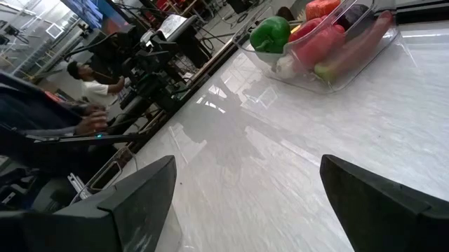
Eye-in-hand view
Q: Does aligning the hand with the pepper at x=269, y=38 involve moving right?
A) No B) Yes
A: B)
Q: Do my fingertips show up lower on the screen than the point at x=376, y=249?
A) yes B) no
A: B)
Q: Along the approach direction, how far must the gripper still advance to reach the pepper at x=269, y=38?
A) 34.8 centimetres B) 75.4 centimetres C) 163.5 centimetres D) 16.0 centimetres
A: A)
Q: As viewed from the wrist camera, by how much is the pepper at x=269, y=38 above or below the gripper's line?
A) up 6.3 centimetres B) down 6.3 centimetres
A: A)
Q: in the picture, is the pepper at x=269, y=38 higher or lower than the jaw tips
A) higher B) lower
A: A)
